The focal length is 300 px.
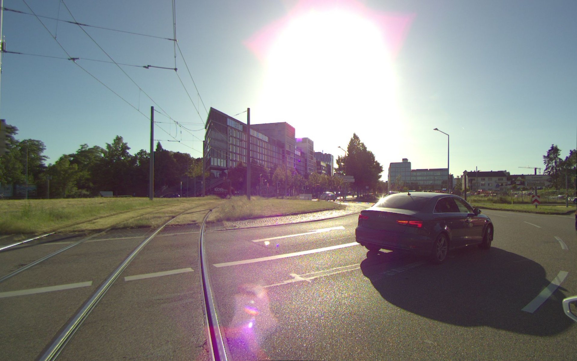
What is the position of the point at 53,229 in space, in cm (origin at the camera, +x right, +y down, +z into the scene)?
(-794, 151, 993)

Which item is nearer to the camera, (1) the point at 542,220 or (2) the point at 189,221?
(2) the point at 189,221

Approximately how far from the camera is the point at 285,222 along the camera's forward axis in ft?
40.4

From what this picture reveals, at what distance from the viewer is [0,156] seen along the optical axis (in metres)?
9.78

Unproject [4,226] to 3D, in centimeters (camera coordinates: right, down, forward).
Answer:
(-879, 128, 910)

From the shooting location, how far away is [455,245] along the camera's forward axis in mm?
6435

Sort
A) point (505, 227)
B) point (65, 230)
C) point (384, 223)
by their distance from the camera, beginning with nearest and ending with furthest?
point (384, 223)
point (65, 230)
point (505, 227)

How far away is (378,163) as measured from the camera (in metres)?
68.8

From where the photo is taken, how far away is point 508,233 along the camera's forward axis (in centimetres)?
983

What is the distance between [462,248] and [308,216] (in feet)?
24.5

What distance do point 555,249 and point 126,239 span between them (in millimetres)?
11290

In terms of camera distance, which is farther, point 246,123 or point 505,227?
point 246,123

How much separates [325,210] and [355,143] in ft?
181

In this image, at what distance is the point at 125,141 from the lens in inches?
2575

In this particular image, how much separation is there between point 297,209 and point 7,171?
254 ft

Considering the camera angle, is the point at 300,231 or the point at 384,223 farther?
the point at 300,231

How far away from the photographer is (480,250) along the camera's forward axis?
7.09 metres

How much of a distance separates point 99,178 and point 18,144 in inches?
1003

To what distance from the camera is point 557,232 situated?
395 inches

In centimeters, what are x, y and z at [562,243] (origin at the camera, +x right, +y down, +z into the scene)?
(736, 159, 803)

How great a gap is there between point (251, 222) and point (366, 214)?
674cm

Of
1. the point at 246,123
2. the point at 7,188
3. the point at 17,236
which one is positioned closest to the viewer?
the point at 17,236

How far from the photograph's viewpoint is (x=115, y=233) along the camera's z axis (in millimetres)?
9482
